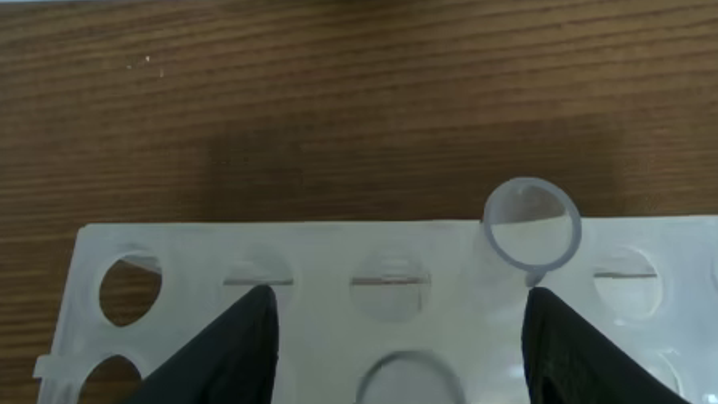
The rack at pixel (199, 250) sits 57 millimeters from the gripper's fingertips.
